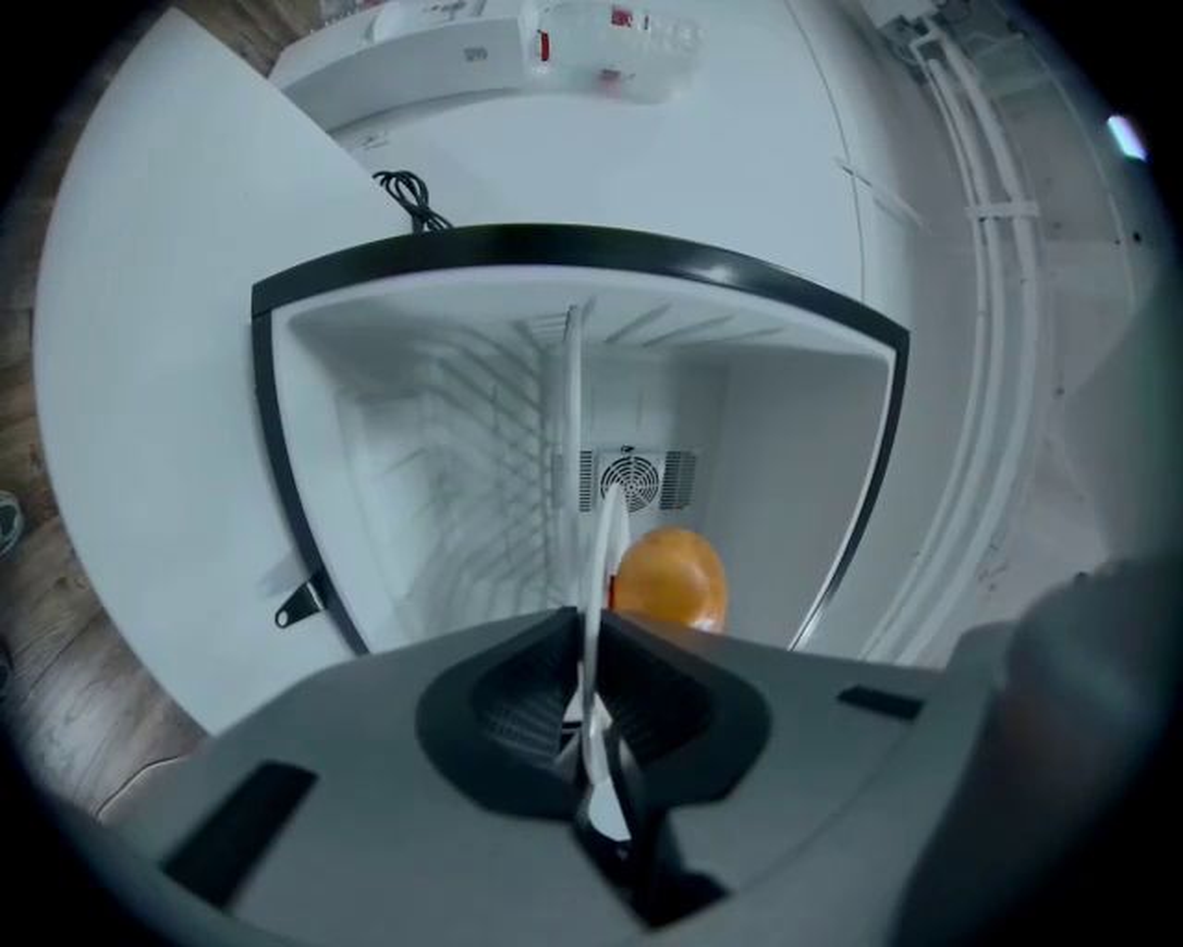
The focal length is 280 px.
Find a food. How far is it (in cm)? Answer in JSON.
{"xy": [666, 579], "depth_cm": 11.7}
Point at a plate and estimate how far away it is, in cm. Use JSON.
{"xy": [594, 639], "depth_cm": 8.1}
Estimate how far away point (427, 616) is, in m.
0.274
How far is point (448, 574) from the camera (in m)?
0.347
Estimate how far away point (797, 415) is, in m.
0.239
